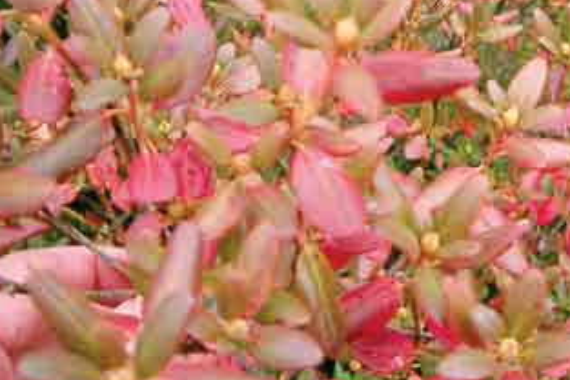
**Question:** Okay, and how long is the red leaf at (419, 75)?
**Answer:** 4.1 cm

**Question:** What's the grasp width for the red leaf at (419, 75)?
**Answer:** 1.8 cm

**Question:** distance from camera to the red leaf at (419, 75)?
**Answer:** 52.3 cm

